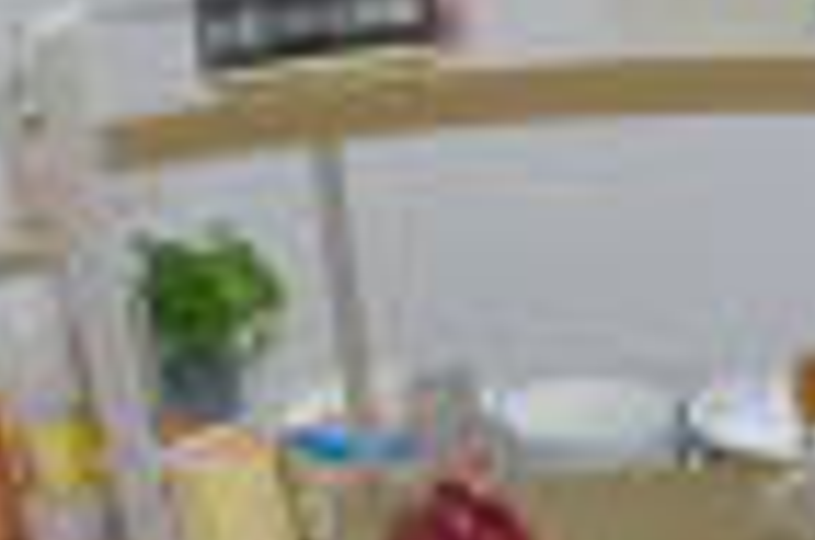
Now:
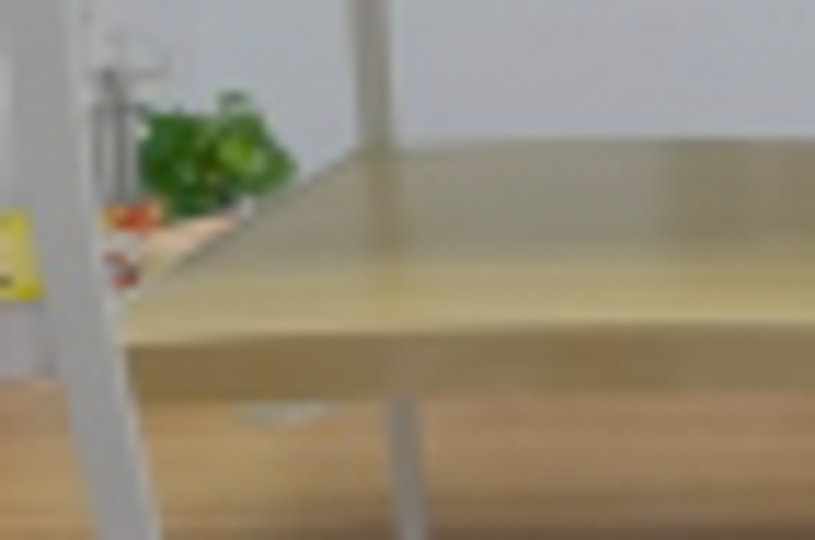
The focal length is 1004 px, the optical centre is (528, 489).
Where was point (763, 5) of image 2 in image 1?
hidden
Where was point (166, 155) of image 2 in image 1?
[165, 286]
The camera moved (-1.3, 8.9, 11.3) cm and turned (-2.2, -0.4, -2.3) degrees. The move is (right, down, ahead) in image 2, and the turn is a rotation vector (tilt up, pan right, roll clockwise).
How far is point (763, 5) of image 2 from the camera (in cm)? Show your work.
In image 1: hidden, so can't triangulate
Depth by eye ≈ 170.7 cm
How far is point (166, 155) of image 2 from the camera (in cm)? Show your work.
In image 1: (165, 286)
Lens distortion: too large to triangulate
Depth by eye ≈ 124.8 cm
